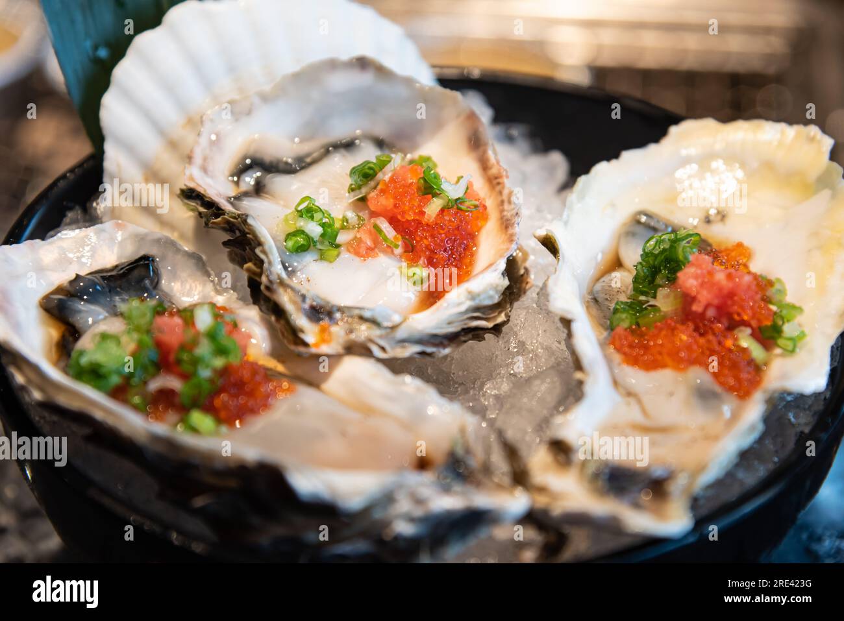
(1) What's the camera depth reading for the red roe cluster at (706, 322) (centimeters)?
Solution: The camera is 24.9 centimetres from the red roe cluster at (706, 322).
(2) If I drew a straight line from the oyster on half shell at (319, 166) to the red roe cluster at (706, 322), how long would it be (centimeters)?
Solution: Close to 11.3 centimetres.
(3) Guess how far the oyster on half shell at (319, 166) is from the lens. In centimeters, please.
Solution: It's about 30.0 centimetres away.
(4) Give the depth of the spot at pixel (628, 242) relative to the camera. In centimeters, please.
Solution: I'd say 27.7 centimetres.
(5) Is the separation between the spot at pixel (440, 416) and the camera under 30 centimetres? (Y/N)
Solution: Y
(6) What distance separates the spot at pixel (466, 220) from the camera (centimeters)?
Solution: 27.8 centimetres, roughly.
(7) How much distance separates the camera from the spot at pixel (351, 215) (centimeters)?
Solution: 28.8 centimetres, roughly.
